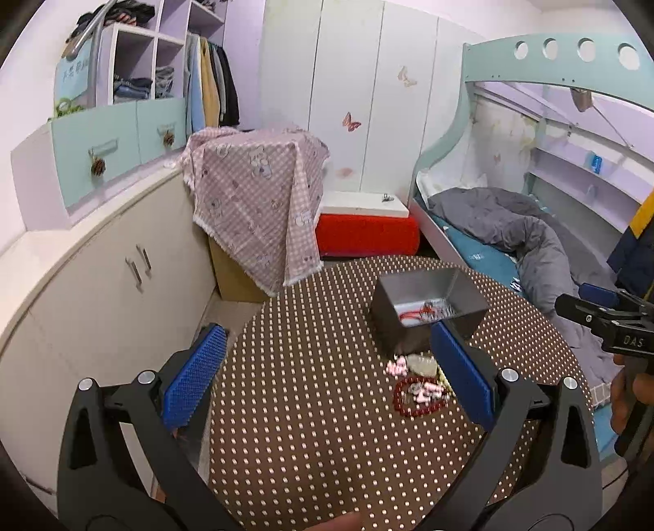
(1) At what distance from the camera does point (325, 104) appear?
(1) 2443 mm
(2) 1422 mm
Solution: (2)
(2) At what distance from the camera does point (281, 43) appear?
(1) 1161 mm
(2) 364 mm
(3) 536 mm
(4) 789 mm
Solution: (1)
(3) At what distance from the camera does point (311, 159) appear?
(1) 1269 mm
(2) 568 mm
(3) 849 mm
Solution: (1)
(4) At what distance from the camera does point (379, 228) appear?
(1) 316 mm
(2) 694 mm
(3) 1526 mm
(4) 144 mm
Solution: (3)
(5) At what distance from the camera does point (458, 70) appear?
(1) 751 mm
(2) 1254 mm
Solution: (2)
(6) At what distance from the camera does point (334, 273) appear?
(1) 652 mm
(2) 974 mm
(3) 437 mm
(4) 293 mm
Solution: (3)
